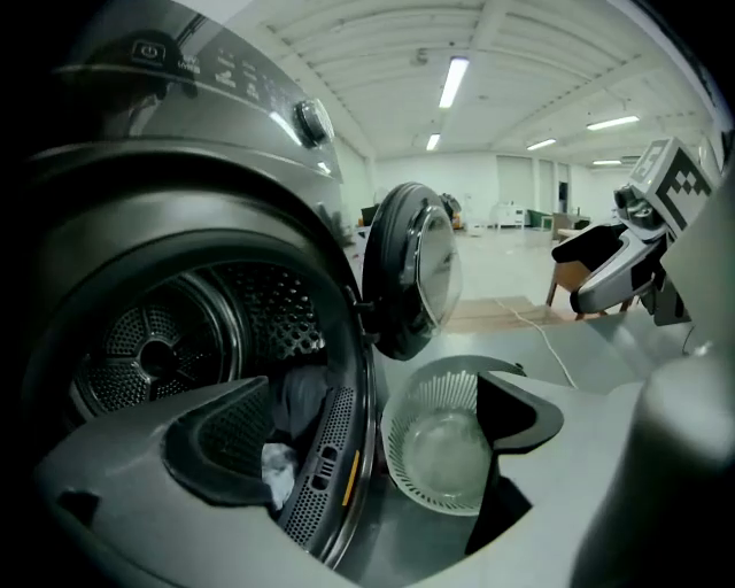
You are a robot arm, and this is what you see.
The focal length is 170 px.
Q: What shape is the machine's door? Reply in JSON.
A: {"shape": "round"}
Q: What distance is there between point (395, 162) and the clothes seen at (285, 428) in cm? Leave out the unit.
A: 627.7
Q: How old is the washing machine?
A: Can't tell from the photo.
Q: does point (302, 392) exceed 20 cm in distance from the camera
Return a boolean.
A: true
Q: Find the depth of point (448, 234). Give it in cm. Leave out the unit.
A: 46.7
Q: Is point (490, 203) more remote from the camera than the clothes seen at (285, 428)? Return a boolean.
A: true
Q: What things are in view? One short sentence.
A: There is an open front-loading machine with fabric inside, a slatted basket, gripper jaws, another robotic gripper with a patterned marker, a cable and ceiling lights.
